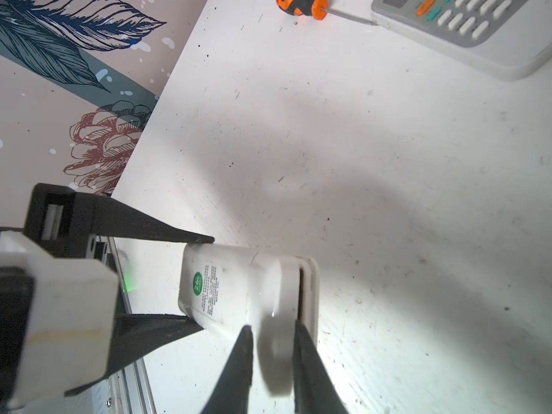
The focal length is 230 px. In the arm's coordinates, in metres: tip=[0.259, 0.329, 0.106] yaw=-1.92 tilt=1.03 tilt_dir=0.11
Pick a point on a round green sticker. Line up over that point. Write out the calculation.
Round green sticker: at (196, 276)
Where the gripper would land: (271, 336)
Offset right in the picture ≈ -0.082 m
Offset up in the picture ≈ 0.030 m
Picture right, in the arm's axes = (cos(yaw), sin(yaw)) = (cos(-1.92), sin(-1.92)) = (-0.342, -0.940)
Picture up, in the arm's axes = (-sin(yaw), cos(yaw)) = (0.940, -0.342)
Move = offset right × picture right + offset up × picture up = -0.082 × (-0.342, -0.940) + 0.030 × (0.940, -0.342) = (0.056, 0.067) m
Target = tip + move = (0.259, 0.329) + (0.056, 0.067) = (0.315, 0.396) m
Length of the move = √(0.056² + 0.067²) = 0.087 m
Lined up before moving (within 0.02 m)? 0.087 ≥ 0.02, so no
